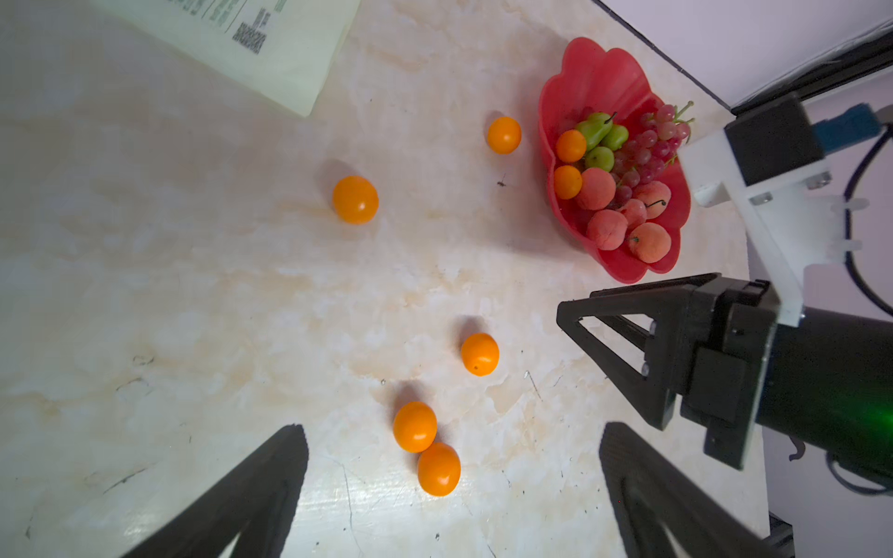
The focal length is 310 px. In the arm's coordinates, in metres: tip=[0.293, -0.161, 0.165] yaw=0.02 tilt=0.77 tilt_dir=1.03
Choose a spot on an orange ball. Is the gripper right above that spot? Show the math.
Orange ball: pixel (438, 461)
Going straight down, the gripper lands at: (349, 374)
Error right in the image ≈ 0.062 m
Error up in the image ≈ -0.060 m
Image right, in the arm's axes = (cos(yaw), sin(yaw)) = (cos(0.02), sin(0.02)) = (1.000, 0.020)
Image up, in the arm's axes = (-sin(yaw), cos(yaw)) = (-0.020, 1.000)
Move = error right · image right + error up · image up = 0.062 · (1.000, 0.020) + (-0.060) · (-0.020, 1.000) = (0.063, -0.059) m
Target = tip + move = (0.293, -0.161) + (0.063, -0.059) = (0.356, -0.220) m
Distance to move = √(0.063² + (-0.059)²) = 0.086 m
Lined up (within 0.02 m)? 0.086 ≥ 0.02, so no
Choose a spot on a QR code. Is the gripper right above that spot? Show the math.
QR code: pixel (249, 37)
Going straight down, the gripper lands at: (349, 374)
Error right in the image ≈ -0.081 m
Error up in the image ≈ 0.214 m
Image right, in the arm's axes = (cos(yaw), sin(yaw)) = (cos(0.02), sin(0.02)) = (1.000, 0.020)
Image up, in the arm's axes = (-sin(yaw), cos(yaw)) = (-0.020, 1.000)
Move = error right · image right + error up · image up = -0.081 · (1.000, 0.020) + 0.214 · (-0.020, 1.000) = (-0.085, 0.212) m
Target = tip + move = (0.293, -0.161) + (-0.085, 0.212) = (0.208, 0.051) m
Distance to move = √((-0.085)² + 0.212²) = 0.228 m
Lined up (within 0.02 m)? 0.228 ≥ 0.02, so no
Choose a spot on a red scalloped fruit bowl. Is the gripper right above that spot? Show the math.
Red scalloped fruit bowl: pixel (600, 82)
Going straight down, the gripper lands at: (349, 374)
Error right in the image ≈ 0.264 m
Error up in the image ≈ 0.295 m
Image right, in the arm's axes = (cos(yaw), sin(yaw)) = (cos(0.02), sin(0.02)) = (1.000, 0.020)
Image up, in the arm's axes = (-sin(yaw), cos(yaw)) = (-0.020, 1.000)
Move = error right · image right + error up · image up = 0.264 · (1.000, 0.020) + 0.295 · (-0.020, 1.000) = (0.258, 0.300) m
Target = tip + move = (0.293, -0.161) + (0.258, 0.300) = (0.551, 0.139) m
Distance to move = √(0.258² + 0.300²) = 0.396 m
Lined up (within 0.02 m)? 0.396 ≥ 0.02, so no
